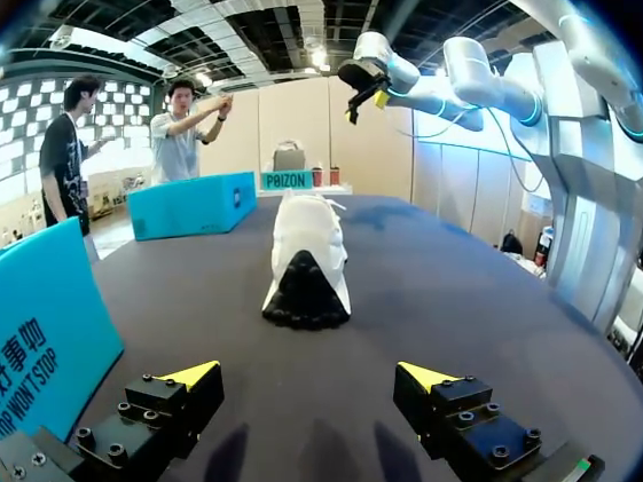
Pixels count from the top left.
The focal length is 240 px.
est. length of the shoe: 12.7 cm
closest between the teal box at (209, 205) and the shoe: the shoe
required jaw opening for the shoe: 6.7 cm
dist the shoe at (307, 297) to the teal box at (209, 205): 43.2 cm
